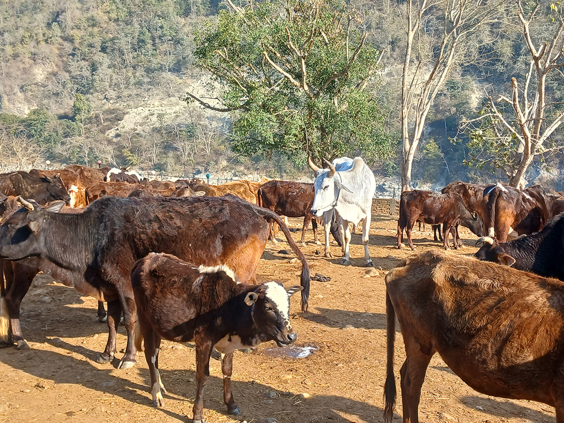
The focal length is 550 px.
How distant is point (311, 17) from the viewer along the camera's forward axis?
2155cm

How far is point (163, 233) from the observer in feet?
24.4

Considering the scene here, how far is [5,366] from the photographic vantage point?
6874 mm

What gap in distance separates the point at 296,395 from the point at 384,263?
7710mm

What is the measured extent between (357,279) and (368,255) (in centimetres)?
182

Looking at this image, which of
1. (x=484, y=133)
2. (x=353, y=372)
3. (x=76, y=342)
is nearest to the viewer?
(x=353, y=372)

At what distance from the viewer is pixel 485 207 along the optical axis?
13128 mm

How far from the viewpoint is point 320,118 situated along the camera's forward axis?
67.8 ft

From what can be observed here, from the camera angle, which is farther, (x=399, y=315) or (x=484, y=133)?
(x=484, y=133)

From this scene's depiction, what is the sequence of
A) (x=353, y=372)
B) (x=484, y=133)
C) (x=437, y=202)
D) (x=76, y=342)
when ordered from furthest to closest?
(x=484, y=133) → (x=437, y=202) → (x=76, y=342) → (x=353, y=372)

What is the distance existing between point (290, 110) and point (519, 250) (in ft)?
50.0

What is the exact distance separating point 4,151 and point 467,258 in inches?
2613

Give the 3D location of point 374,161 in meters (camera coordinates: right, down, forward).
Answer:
(4.09, -2.19, 23.92)

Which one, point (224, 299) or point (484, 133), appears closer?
point (224, 299)

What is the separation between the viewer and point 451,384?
238 inches

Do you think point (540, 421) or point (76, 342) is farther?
point (76, 342)

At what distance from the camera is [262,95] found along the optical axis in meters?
20.7

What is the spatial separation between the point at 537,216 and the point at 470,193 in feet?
12.7

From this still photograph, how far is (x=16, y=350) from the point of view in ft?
24.3

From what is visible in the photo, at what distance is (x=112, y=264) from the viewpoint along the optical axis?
7.29m

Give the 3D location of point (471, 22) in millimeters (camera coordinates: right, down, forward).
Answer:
(9747, -9748, 27601)

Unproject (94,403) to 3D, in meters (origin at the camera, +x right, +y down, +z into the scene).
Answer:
(-1.89, 1.95, 5.79)

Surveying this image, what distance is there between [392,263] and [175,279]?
27.8 feet
